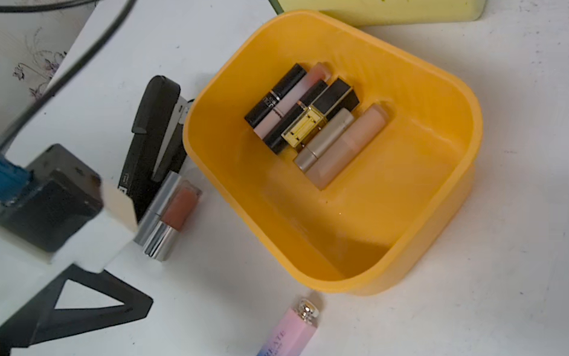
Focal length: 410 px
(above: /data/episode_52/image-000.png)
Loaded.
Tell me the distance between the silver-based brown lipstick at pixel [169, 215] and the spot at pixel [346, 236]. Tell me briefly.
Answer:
I get 18.4 cm.
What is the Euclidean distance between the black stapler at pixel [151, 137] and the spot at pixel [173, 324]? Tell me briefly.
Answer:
About 17.8 cm.
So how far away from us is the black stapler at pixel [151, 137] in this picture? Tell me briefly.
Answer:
Roughly 43.7 cm.
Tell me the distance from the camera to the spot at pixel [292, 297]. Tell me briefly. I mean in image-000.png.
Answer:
The spot at pixel [292, 297] sits about 32.6 cm away.
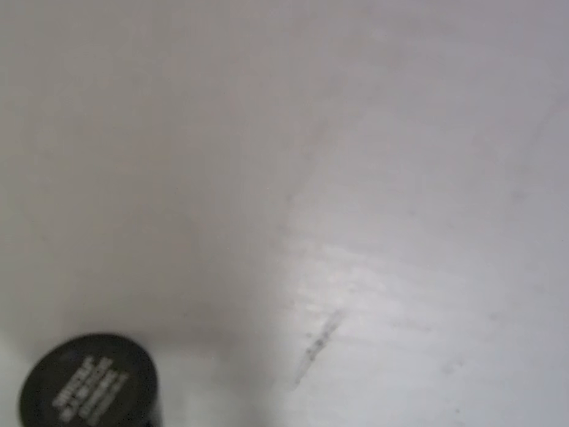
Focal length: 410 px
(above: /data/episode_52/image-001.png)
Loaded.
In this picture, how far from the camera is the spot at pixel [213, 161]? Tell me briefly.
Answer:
Estimated at 4.8 cm.
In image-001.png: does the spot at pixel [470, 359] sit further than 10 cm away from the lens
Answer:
no
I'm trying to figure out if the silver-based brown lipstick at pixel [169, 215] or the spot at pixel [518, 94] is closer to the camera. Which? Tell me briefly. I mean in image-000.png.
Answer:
The spot at pixel [518, 94], it seems.
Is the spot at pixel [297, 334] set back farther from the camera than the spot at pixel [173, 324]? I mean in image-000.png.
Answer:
no
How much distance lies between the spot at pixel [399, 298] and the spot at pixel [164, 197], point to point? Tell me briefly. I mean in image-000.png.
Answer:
Looks like 25.4 cm.
